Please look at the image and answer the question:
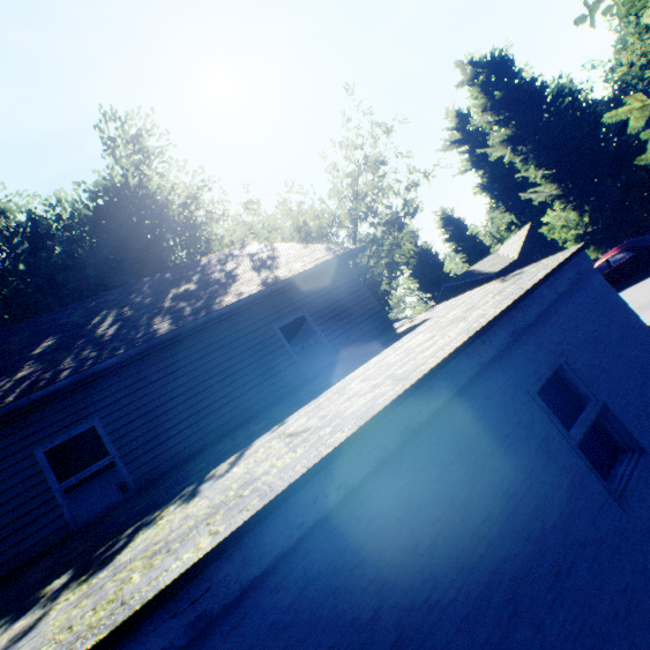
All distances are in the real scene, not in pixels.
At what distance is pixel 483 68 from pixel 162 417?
2651 cm

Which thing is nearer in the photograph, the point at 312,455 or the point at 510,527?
the point at 312,455

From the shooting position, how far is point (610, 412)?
15.3ft

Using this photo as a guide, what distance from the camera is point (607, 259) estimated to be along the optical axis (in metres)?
17.7

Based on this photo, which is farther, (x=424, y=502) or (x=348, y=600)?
(x=424, y=502)

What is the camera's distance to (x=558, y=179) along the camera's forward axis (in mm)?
20679

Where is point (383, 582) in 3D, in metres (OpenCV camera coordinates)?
(0.46, 2.02, 2.96)

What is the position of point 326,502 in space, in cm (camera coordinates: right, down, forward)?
(1, 142, 301)

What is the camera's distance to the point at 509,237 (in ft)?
150

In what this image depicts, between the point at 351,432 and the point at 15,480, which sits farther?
the point at 15,480

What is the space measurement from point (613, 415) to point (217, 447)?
19.6ft

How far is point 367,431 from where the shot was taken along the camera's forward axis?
336cm

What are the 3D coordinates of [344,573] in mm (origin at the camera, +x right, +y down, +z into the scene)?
(153, 1898, 2895)

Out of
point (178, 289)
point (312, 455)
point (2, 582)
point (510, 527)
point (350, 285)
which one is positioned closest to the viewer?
point (312, 455)

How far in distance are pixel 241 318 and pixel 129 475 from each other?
3.87 metres

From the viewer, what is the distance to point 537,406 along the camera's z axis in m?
4.25

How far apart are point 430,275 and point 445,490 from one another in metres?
47.7

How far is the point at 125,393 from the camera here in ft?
24.5

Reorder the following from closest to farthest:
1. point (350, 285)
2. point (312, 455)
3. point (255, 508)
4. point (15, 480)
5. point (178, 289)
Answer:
point (255, 508), point (312, 455), point (15, 480), point (350, 285), point (178, 289)

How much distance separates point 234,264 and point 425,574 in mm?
11078

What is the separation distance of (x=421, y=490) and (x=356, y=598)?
1006mm

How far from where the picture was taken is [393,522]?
3173mm

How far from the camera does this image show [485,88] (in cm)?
2142
